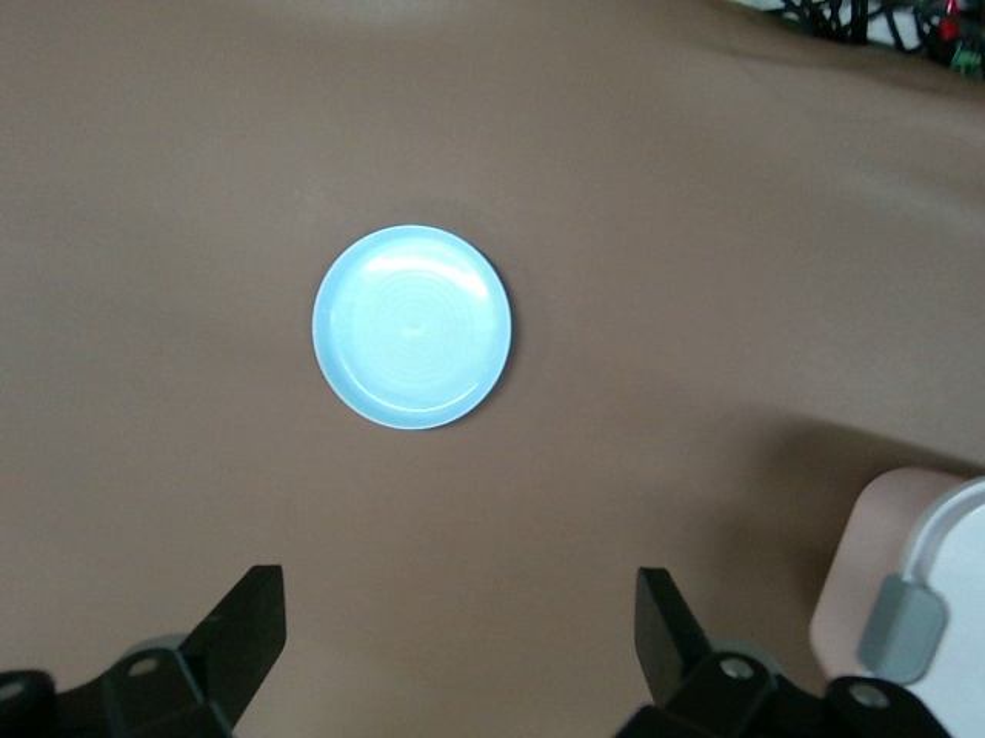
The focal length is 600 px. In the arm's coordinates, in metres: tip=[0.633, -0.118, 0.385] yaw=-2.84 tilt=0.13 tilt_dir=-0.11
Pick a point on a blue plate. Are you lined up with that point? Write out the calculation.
Blue plate: at (411, 326)
Where the gripper would land: (536, 426)
Offset right in the picture ≈ -0.113 m
Offset up in the picture ≈ 0.095 m
Picture right, in the arm's axes = (cos(yaw), sin(yaw)) = (cos(-2.84), sin(-2.84)) = (-0.955, -0.297)
Picture up, in the arm's axes = (-sin(yaw), cos(yaw)) = (0.297, -0.955)
Move = offset right × picture right + offset up × picture up = -0.113 × (-0.955, -0.297) + 0.095 × (0.297, -0.955) = (0.136, -0.057) m
Target = tip + move = (0.633, -0.118) + (0.136, -0.057) = (0.769, -0.175) m
Length of the move = √(0.136² + (-0.057)²) = 0.147 m
Lined up (within 0.02 m)? 0.147 ≥ 0.02, so no
